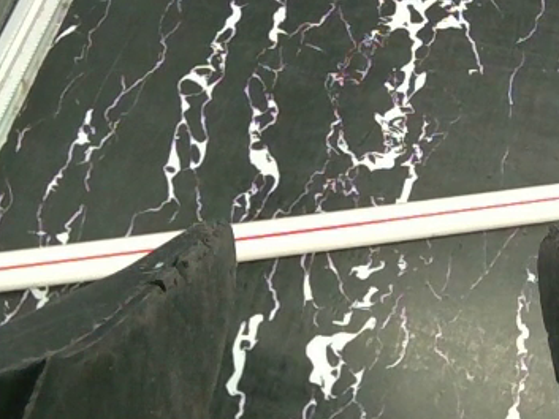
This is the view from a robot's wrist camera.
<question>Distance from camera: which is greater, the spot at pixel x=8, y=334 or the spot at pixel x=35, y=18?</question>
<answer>The spot at pixel x=35, y=18.</answer>
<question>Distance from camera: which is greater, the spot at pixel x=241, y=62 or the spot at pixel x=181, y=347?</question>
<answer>The spot at pixel x=241, y=62.</answer>
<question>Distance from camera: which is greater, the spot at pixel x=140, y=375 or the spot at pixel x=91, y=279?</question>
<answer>The spot at pixel x=91, y=279.</answer>
